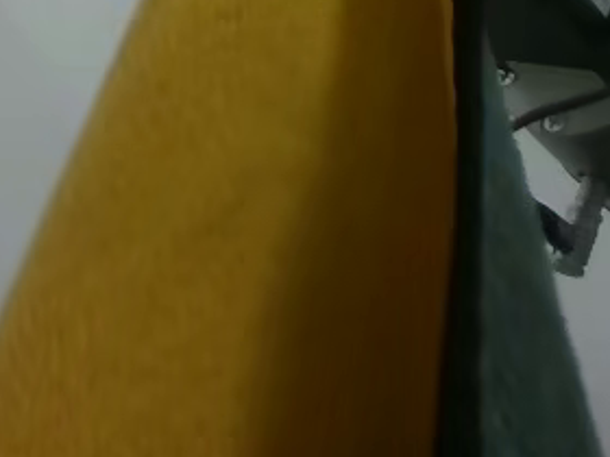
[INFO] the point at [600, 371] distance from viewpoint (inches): 35
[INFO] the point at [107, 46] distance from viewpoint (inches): 34
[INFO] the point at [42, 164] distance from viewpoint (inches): 31
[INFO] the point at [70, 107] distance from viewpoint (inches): 33
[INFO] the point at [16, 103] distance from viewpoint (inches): 31
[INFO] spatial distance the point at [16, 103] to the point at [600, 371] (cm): 41
